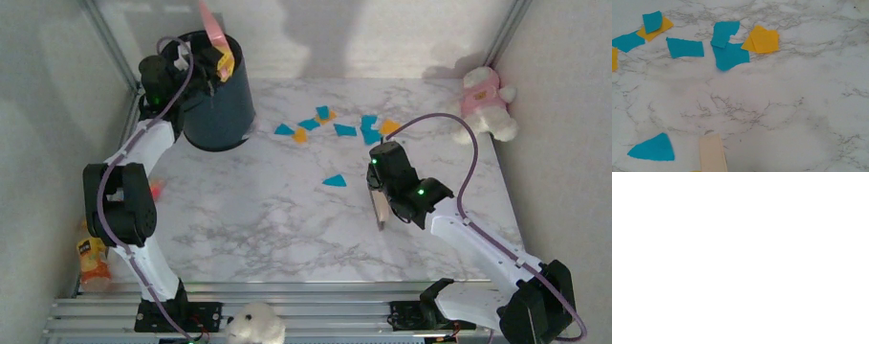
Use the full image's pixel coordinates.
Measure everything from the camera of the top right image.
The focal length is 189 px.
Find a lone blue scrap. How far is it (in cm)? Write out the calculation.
Position in the image: (653, 148)
Opposite edges: (633, 147), (671, 147)
Apparent size = 671 - 633 = 38 px
True size ≈ 5.7 cm
Distance from the camera = focal length × true size / apparent size = 189 × 5.7 / 38 = 28.3 cm
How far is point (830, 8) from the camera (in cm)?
37.5
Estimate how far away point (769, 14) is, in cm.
37.5
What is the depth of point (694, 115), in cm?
29.4
